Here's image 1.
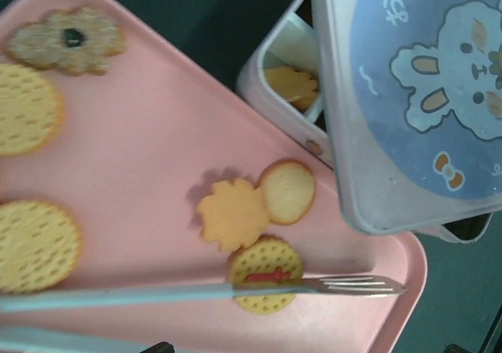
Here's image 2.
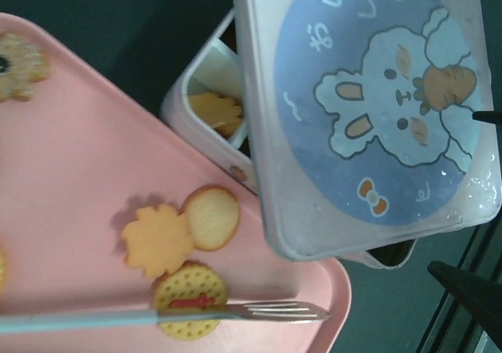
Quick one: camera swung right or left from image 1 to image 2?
right
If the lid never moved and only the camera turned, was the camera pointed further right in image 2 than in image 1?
yes
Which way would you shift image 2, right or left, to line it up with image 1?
right
